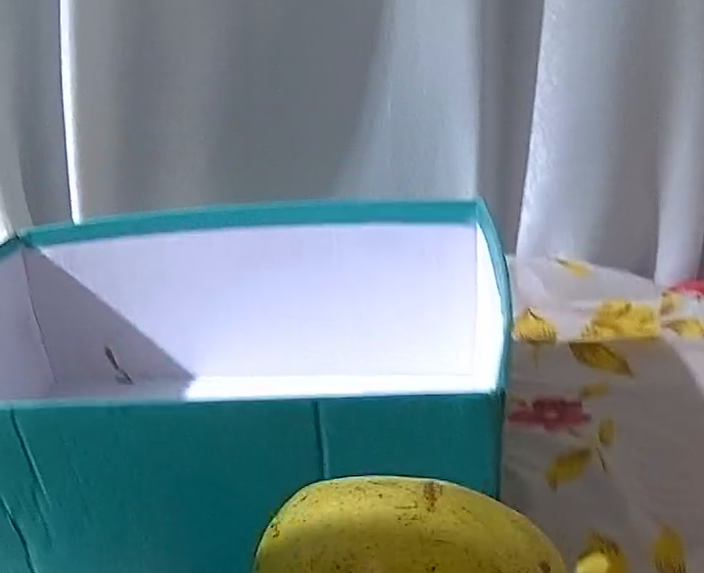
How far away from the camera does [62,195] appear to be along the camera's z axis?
53.6cm

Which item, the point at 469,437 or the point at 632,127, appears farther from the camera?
the point at 632,127

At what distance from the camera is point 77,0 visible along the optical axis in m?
0.451

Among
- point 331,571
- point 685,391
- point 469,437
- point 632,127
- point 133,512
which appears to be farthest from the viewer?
point 632,127

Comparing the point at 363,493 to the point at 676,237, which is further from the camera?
the point at 676,237

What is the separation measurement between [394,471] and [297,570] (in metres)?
0.117

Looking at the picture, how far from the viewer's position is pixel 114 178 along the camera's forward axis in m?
0.523

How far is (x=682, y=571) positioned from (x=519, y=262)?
1.014 feet

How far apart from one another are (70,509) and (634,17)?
473 millimetres

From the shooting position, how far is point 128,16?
474 mm

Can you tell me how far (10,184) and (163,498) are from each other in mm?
379

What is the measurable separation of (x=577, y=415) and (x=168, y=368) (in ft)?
0.826

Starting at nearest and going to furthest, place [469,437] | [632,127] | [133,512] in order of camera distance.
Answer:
[469,437] < [133,512] < [632,127]

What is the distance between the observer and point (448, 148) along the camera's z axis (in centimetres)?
54.0

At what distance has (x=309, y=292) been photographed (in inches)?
16.59

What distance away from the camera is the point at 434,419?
0.685ft

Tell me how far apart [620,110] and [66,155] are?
41.2 centimetres

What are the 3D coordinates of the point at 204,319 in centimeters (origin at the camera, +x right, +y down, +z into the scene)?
(-9.0, 1.8, 43.9)

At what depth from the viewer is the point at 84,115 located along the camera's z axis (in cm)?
49.1

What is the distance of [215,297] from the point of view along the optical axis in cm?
43.2

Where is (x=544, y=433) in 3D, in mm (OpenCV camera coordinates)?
(102, 76, 371)

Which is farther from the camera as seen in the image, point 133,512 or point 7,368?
point 7,368

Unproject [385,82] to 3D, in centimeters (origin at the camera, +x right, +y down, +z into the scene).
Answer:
(2.2, -15.1, 52.6)
